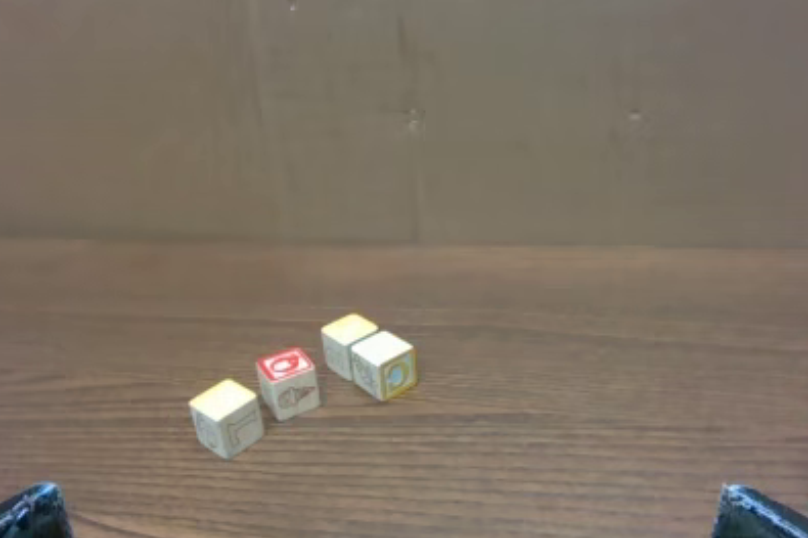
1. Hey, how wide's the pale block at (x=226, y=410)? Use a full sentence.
The pale block at (x=226, y=410) measures 41 mm across.
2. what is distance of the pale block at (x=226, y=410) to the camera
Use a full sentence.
The pale block at (x=226, y=410) appears at a camera distance of 381 mm.
